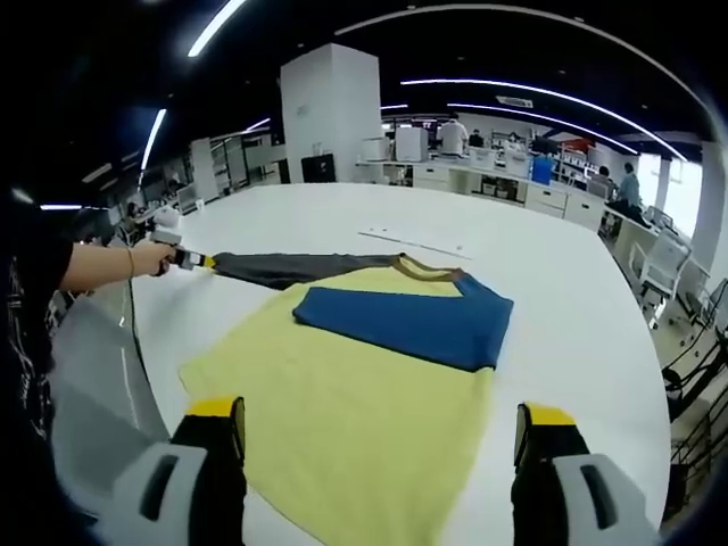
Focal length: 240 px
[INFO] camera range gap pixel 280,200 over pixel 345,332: 720 mm
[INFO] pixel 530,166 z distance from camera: 1679 mm
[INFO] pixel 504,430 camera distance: 178 mm
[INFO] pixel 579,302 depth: 323 mm
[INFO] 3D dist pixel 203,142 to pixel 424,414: 6839 mm
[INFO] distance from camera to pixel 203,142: 3914 mm
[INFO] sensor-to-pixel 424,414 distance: 207 mm
